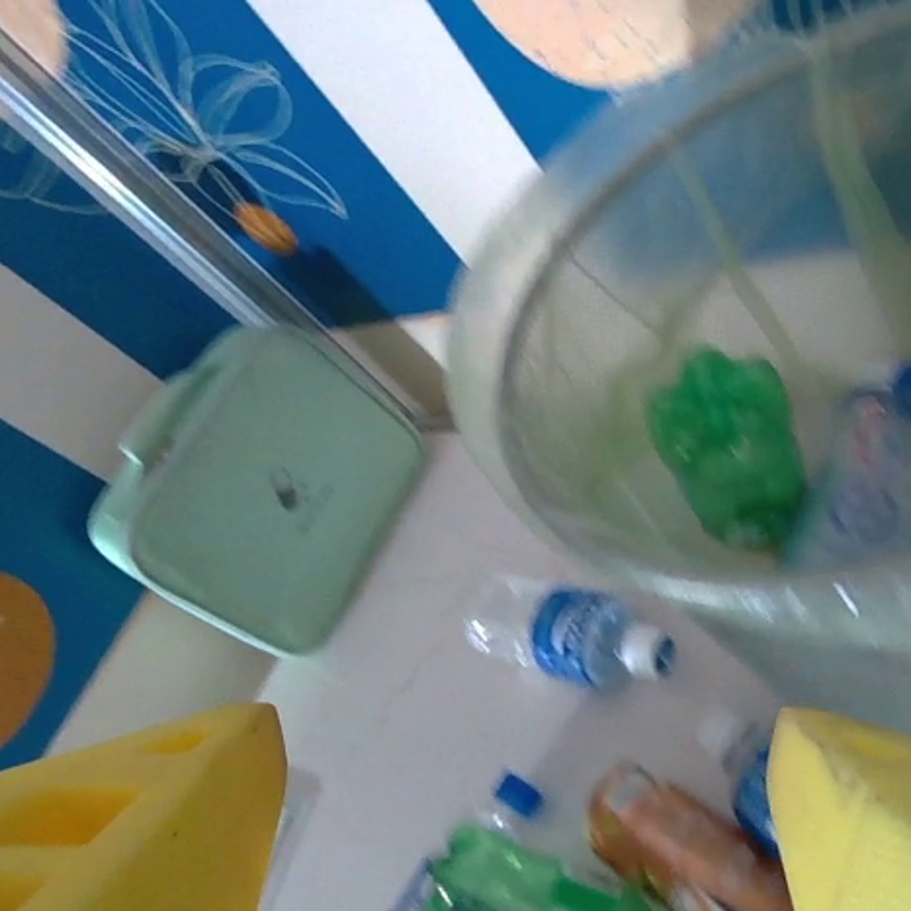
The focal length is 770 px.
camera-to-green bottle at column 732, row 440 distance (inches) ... 13.0
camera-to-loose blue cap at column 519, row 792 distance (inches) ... 19.3
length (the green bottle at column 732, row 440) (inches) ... 3.9
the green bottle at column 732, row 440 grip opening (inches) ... 2.2
